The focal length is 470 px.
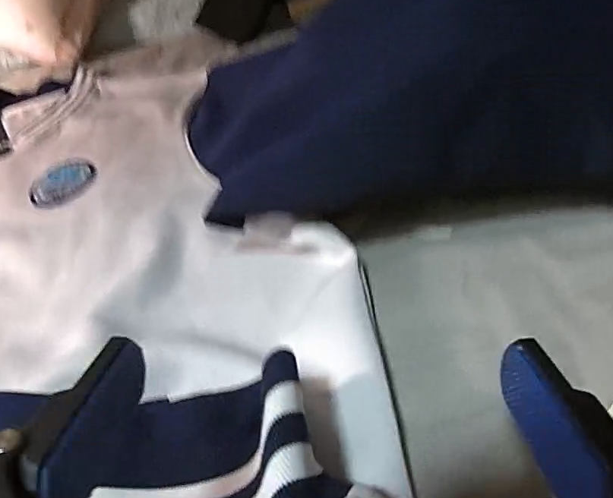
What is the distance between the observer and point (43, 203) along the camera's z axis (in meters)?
0.312

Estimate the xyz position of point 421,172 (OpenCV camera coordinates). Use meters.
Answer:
(0.055, -0.036, 0.216)

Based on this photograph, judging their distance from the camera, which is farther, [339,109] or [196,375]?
[339,109]

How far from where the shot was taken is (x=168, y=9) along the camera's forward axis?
0.555 metres

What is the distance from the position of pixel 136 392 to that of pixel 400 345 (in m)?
0.114

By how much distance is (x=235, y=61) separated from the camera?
396 millimetres

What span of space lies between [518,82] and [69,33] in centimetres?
53.7

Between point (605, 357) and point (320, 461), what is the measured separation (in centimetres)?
12.2

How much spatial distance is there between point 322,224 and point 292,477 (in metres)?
0.127

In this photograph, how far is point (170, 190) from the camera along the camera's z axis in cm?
29.4

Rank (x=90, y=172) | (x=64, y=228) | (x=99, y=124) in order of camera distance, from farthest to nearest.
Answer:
(x=99, y=124), (x=90, y=172), (x=64, y=228)

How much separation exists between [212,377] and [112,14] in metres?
0.572

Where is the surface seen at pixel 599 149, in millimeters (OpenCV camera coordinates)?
(155, -50, 208)

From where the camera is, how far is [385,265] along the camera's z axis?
0.732 feet

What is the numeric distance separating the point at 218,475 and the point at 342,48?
22.6 centimetres

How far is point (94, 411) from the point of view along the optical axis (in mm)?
83

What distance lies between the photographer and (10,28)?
0.475m

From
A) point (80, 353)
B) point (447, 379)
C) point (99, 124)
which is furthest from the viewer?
point (99, 124)

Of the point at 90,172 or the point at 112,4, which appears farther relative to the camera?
the point at 112,4

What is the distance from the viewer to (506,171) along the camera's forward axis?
21.8 cm

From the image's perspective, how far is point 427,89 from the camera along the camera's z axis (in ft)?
0.668

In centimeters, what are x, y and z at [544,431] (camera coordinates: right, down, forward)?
(4.9, 4.0, 8.4)

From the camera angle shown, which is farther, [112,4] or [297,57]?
[112,4]
